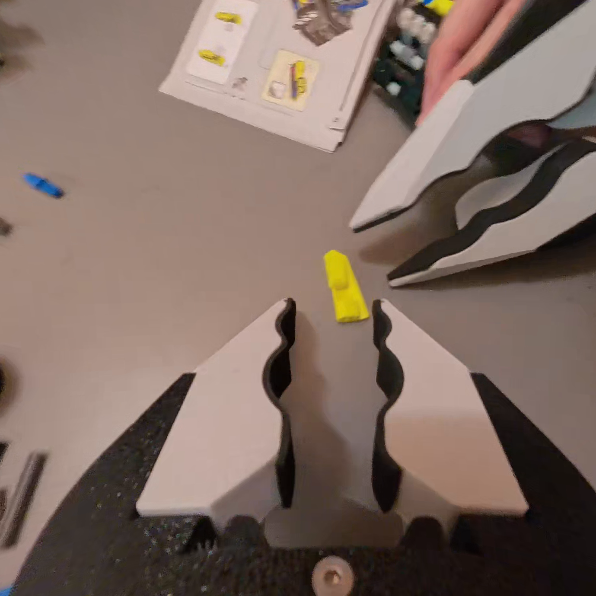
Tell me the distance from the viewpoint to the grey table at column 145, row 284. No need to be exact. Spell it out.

one hundred seventy-one millimetres

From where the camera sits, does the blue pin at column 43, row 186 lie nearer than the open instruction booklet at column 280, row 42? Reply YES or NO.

YES

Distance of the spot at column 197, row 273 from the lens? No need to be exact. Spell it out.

one hundred seventy-four millimetres

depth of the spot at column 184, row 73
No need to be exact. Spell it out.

two hundred twenty-five millimetres

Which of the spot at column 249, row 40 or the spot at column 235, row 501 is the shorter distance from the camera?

the spot at column 235, row 501

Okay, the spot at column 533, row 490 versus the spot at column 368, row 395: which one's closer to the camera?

the spot at column 533, row 490

